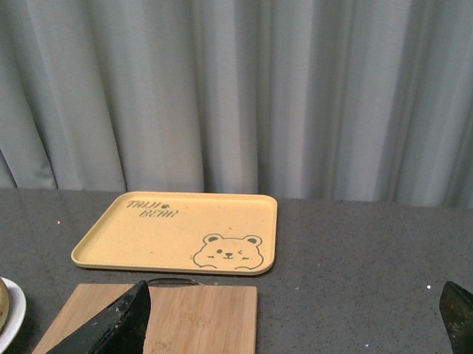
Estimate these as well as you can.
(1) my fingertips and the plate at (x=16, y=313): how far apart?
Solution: About 17 inches
